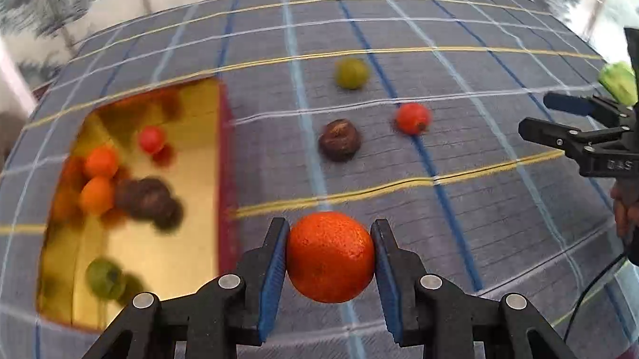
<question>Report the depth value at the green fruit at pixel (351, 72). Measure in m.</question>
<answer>0.313 m</answer>
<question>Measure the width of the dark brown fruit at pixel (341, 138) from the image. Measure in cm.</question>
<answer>3.8 cm</answer>
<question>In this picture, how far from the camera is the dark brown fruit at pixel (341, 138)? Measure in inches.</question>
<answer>10.0 in</answer>
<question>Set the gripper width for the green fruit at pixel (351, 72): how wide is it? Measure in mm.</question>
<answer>39 mm</answer>
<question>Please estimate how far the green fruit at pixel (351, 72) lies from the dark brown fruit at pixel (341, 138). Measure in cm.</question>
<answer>9.6 cm</answer>
